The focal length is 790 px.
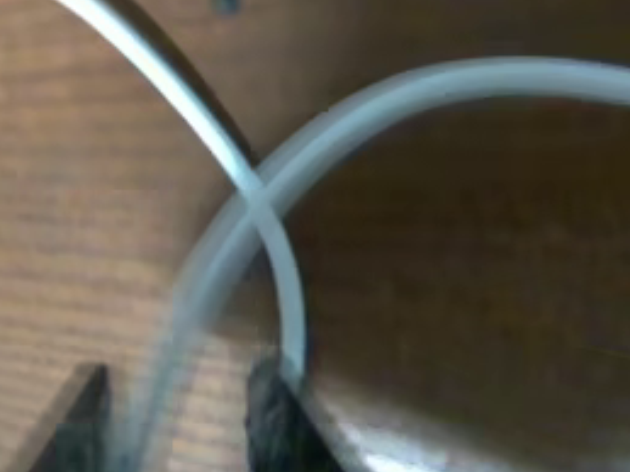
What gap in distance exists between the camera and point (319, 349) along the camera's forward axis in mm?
107

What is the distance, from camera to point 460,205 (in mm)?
95

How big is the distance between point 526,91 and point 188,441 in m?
0.069

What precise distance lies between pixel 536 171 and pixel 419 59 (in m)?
0.017

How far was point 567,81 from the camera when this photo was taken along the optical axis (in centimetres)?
8.7

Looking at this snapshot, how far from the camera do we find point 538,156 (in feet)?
0.296

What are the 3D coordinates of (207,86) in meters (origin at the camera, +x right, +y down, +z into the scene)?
(-0.014, -0.020, 0.103)

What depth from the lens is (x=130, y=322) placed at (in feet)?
0.388

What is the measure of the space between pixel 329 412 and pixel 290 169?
0.108 ft

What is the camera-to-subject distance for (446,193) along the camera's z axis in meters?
0.095

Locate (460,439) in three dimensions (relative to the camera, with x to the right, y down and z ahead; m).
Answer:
(0.017, 0.024, 0.103)

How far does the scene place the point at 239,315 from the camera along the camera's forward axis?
110 millimetres

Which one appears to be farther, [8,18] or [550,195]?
[8,18]

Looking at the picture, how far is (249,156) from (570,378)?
45 mm

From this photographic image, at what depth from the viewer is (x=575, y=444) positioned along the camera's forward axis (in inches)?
3.85

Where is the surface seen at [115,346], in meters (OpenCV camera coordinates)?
(-0.031, 0.017, 0.121)

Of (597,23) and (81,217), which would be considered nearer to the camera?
(597,23)

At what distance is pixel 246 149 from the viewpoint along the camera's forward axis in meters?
0.103

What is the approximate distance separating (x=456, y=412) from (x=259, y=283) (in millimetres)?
29

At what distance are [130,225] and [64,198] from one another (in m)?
0.012
